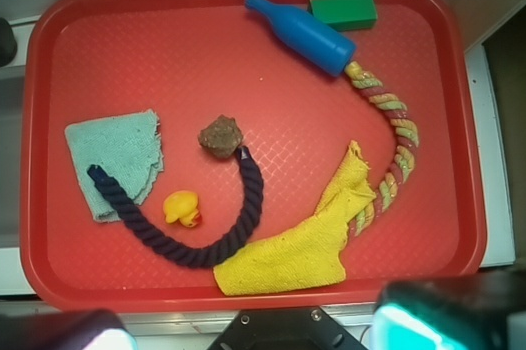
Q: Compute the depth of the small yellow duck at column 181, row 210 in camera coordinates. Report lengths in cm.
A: 28.7 centimeters
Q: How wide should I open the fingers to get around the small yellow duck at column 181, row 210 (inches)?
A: 1.2 inches
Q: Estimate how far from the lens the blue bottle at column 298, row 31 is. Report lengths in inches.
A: 11.5 inches
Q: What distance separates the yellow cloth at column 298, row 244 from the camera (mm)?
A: 276 millimeters
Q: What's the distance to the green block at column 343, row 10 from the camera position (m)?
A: 0.305 meters
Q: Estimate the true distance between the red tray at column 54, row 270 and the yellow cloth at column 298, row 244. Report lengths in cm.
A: 22.1 centimeters
